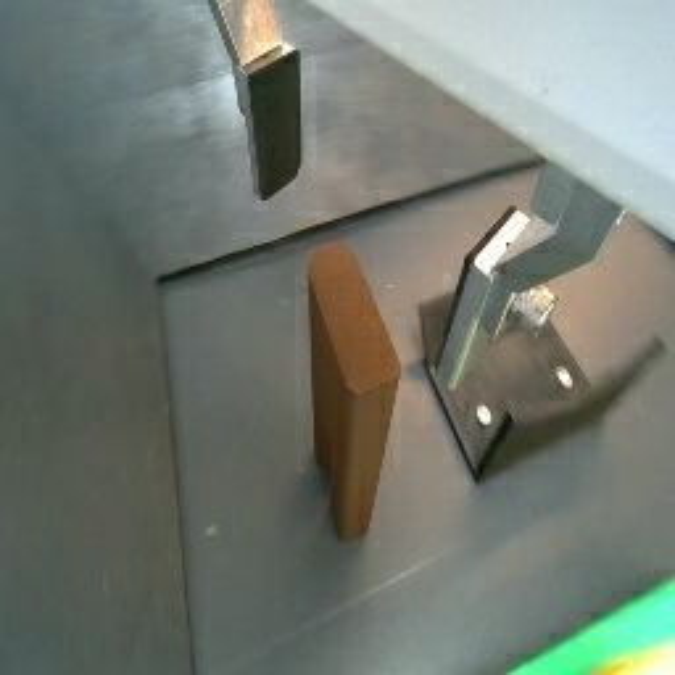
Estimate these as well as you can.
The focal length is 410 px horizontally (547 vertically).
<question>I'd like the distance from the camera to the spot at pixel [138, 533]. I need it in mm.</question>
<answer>253 millimeters.</answer>
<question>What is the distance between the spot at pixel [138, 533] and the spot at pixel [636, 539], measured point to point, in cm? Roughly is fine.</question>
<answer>33 centimeters.</answer>
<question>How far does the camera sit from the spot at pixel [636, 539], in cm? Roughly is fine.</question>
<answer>28 centimeters.</answer>
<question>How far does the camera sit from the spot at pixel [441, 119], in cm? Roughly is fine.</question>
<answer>43 centimeters.</answer>
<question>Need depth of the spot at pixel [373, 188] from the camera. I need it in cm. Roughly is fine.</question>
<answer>42 centimeters.</answer>
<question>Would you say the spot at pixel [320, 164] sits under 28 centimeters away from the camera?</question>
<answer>No.</answer>
